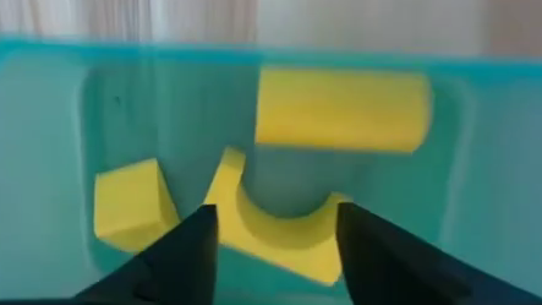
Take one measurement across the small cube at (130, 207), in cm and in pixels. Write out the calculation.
Physical span ≈ 3.3 cm
Edge pixels: (94, 220), (169, 195)
Apparent span = √((169 - 94)² + (220 - 195)²) = 79 px
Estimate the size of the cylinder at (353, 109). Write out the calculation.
Physical span ≈ 6.4 cm
Edge pixels: (257, 106), (429, 113)
Apparent span = √((429 - 257)² + (113 - 106)²) = 172 px
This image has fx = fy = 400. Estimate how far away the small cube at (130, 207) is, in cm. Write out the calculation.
Depth = focal length · physical span / apparent span = 400 · 3.3 / 79 = 16.7 cm
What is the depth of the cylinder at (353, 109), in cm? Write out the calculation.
Depth = focal length · physical span / apparent span = 400 · 6.4 / 172 = 14.9 cm
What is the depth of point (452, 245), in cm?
18.3
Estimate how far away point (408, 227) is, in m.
0.181
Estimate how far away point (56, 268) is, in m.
0.198
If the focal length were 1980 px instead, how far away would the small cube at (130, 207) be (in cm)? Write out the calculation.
Depth = focal length · physical span / apparent span = 1980 · 3.3 / 79 = 82.7 cm
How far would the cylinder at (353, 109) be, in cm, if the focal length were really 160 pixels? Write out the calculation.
Depth = focal length · physical span / apparent span = 160 · 6.4 / 172 = 6.0 cm
